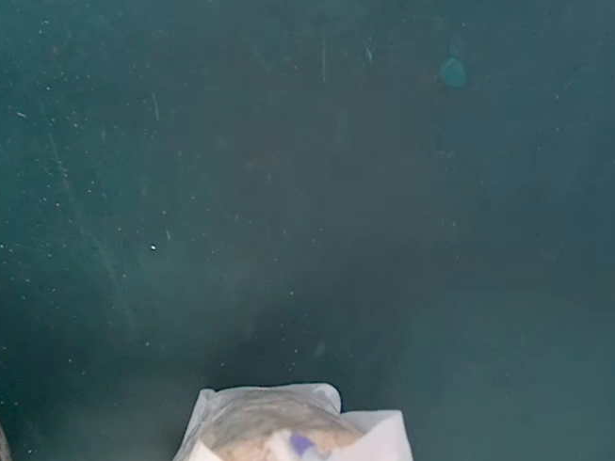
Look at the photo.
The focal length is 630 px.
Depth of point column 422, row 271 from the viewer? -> about 28.3 centimeters
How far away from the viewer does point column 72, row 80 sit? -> about 28.1 centimeters
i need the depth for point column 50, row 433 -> about 25.4 centimeters
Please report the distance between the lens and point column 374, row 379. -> about 27.2 centimeters
